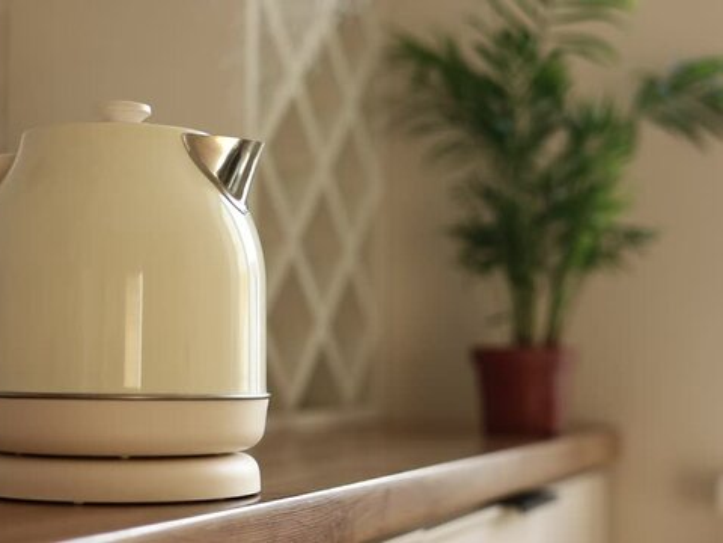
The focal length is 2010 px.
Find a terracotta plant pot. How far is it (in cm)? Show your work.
Pixel: (523, 389)
Opposite edges: (473, 359), (564, 414)
Size in pixels = sqrt((564 - 473)^2 + (414 - 359)^2) = 106 px
Actual size: about 10.3 cm
Distance = focal length * actual size / size in pixels = 2010 * 10.3 / 106 = 195.3 cm
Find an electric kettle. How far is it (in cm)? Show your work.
Pixel: (97, 312)
Opposite edges: (54, 125), (145, 500)
Size in pixels = sqrt((145 - 54)^2 + (500 - 125)^2) = 386 px
Actual size: about 21.2 cm
Distance = focal length * actual size / size in pixels = 2010 * 21.2 / 386 = 110.4 cm
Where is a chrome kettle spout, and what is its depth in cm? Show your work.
Pixel: (226, 163)
Opposite edges: (183, 134), (250, 187)
Size in pixels = sqrt((250 - 183)^2 + (187 - 134)^2) = 85 px
Actual size: about 5.0 cm
Distance = focal length * actual size / size in pixels = 2010 * 5.0 / 85 = 118.2 cm
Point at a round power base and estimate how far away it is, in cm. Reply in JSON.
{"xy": [112, 478], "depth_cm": 109.2}
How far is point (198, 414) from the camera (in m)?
1.103
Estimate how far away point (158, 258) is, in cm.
109.6
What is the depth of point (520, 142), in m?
1.989
